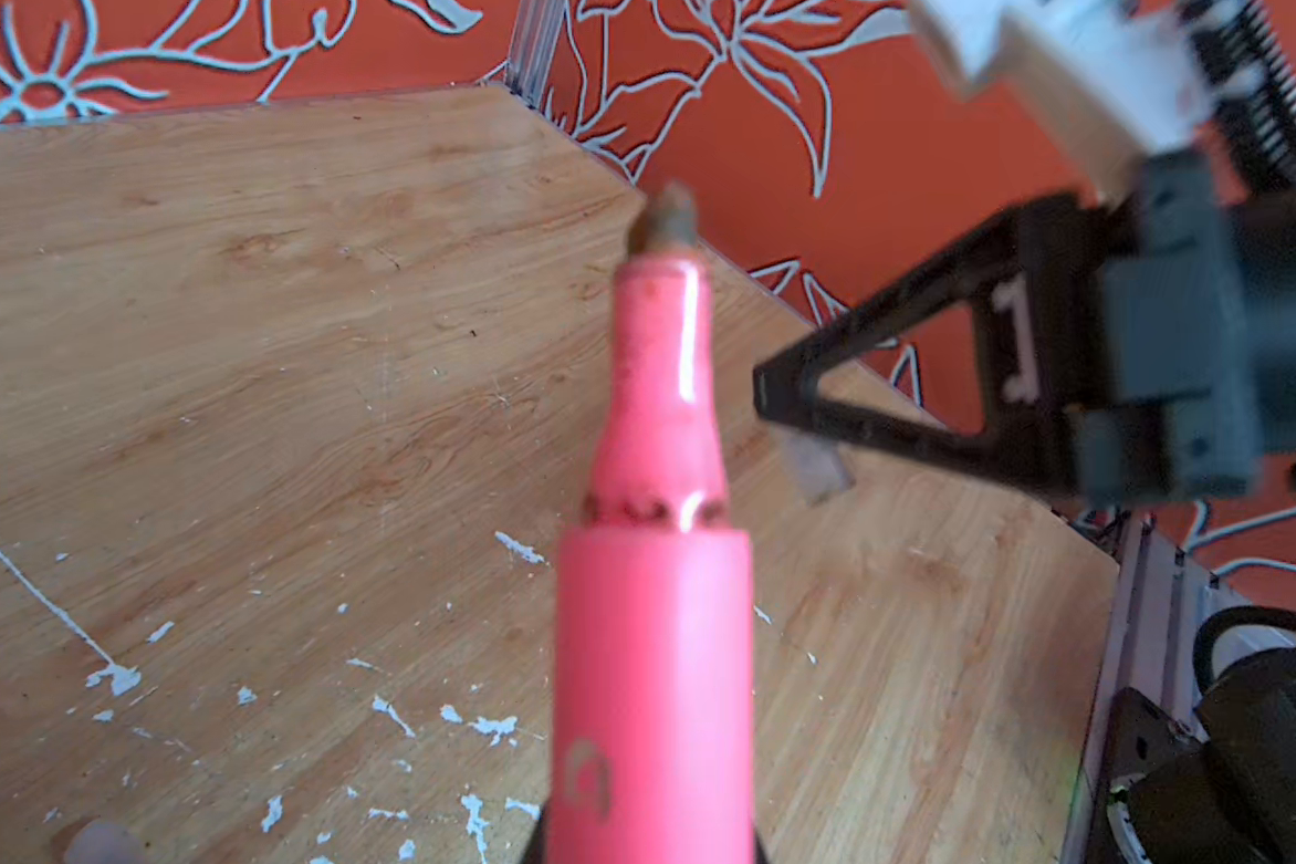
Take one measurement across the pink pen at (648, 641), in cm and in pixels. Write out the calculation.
Real size ≈ 1.5 cm
Edge pixels: (557, 641), (751, 641)
Size in the image = 751 - 557 = 194 px
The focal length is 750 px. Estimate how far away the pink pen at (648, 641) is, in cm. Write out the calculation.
Distance from the camera = focal length * real size / size in the image = 750 * 1.5 / 194 = 5.8 cm
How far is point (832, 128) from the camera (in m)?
0.68
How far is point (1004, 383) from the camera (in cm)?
18.2
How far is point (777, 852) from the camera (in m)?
0.33
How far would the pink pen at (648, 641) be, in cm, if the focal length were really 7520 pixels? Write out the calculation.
Distance from the camera = focal length * real size / size in the image = 7520 * 1.5 / 194 = 58.1 cm
